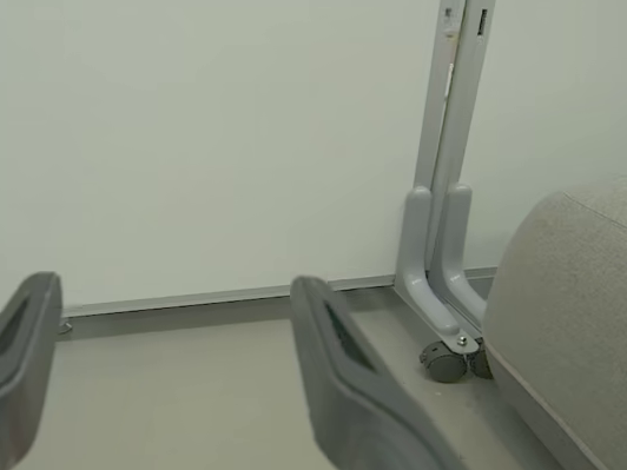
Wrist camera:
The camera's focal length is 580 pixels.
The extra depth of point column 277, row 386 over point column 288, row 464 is 14 cm.
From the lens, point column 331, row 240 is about 101 cm away.
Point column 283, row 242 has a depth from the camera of 98 cm.
